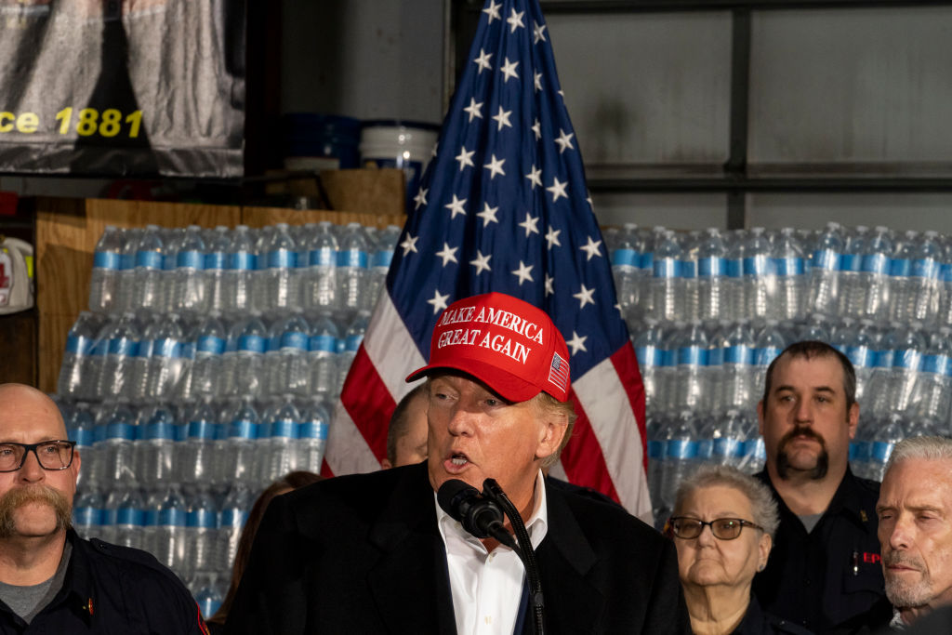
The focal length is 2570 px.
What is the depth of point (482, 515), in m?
4.661
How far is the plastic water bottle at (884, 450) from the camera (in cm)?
1285.2
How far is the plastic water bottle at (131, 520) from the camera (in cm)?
1442.5
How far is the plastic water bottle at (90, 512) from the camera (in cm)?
1451.7
